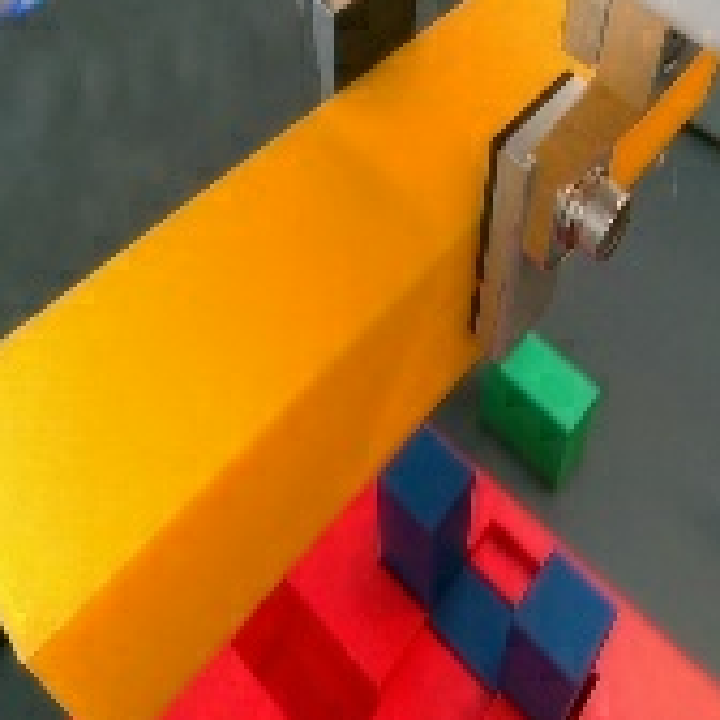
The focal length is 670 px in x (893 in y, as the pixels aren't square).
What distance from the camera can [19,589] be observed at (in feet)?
0.298

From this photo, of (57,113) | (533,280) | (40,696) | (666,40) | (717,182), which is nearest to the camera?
(666,40)

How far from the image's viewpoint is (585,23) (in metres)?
0.112

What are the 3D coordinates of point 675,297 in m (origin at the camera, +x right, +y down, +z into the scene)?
(0.225, -0.033, 0.469)

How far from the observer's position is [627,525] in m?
0.385

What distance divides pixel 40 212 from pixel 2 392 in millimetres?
312

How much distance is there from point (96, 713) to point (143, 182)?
34.8cm

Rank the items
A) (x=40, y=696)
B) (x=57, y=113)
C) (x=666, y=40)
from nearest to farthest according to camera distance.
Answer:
(x=666, y=40), (x=40, y=696), (x=57, y=113)

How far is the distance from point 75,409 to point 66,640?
0.090ft

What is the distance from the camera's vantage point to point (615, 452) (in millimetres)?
410

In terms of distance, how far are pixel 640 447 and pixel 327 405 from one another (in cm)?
34.7

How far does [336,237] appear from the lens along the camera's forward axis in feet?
0.412

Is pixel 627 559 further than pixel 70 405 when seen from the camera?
Yes

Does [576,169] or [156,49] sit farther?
[156,49]

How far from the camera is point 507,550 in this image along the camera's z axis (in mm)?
333

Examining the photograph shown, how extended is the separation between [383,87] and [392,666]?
0.212m

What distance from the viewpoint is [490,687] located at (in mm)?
301

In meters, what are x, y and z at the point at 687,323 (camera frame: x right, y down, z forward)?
(0.229, -0.019, 0.458)

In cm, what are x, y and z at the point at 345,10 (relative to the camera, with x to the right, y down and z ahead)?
(-0.3, -5.4, 13.8)

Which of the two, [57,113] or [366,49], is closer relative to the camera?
[366,49]

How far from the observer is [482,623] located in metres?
0.315

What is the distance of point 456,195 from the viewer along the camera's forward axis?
0.132 meters
